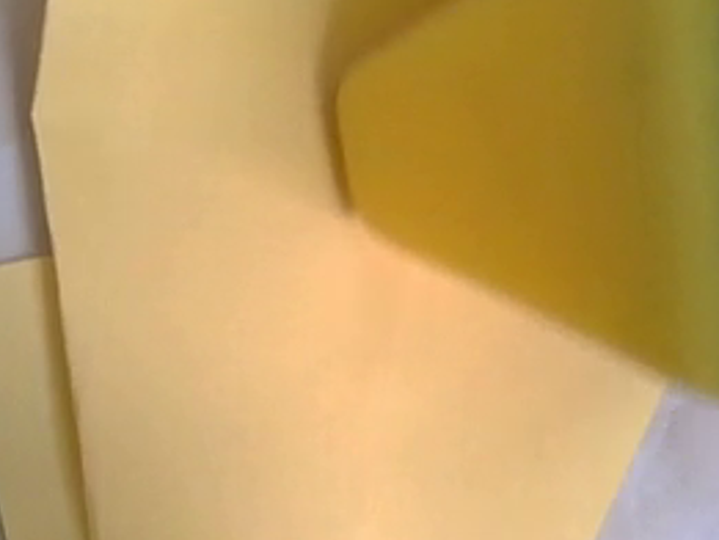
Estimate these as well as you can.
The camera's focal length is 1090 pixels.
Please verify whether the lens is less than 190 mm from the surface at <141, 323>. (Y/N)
Y.
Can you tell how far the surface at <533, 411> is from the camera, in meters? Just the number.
0.121
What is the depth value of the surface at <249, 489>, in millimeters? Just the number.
92
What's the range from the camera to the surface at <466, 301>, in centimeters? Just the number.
11.2
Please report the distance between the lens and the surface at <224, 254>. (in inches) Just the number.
3.5
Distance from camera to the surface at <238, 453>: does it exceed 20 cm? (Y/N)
N.
